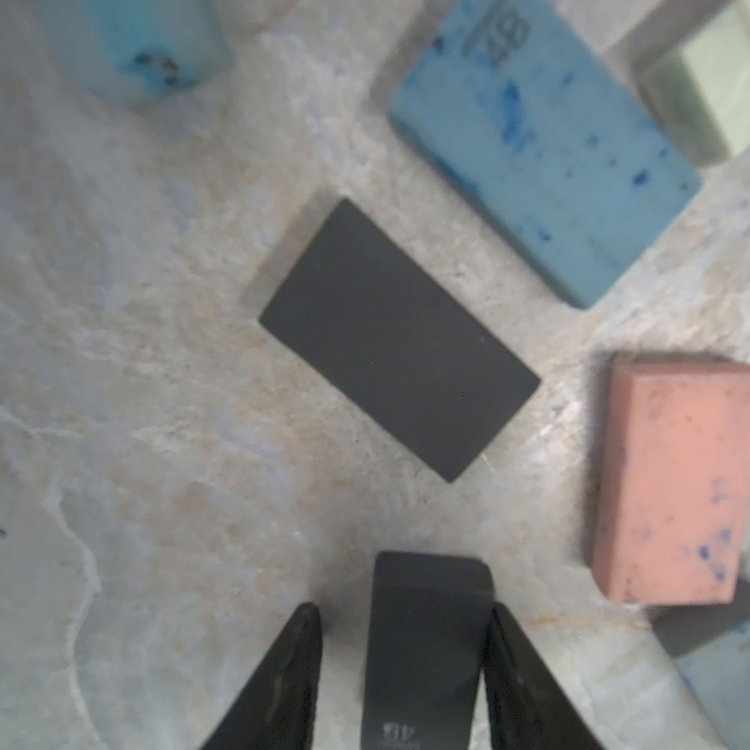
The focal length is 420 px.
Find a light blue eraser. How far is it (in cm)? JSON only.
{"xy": [513, 107], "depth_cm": 6.2}
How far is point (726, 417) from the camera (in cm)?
7.3
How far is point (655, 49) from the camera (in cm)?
6.8
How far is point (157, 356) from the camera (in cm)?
8.3
